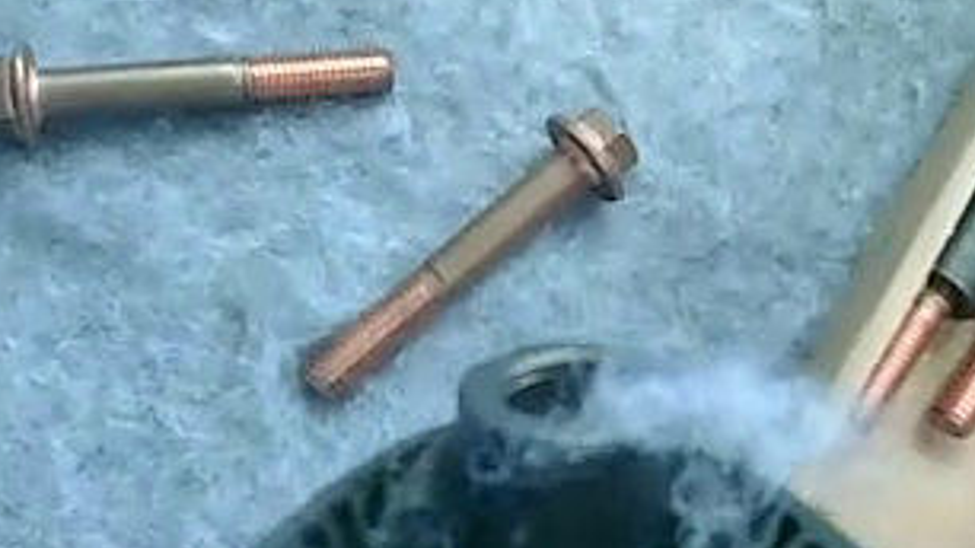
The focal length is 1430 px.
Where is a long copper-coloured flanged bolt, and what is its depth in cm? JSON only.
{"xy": [594, 154], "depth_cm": 27.2}
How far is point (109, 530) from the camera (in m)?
0.251
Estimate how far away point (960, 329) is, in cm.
28.7
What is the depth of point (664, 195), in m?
0.288
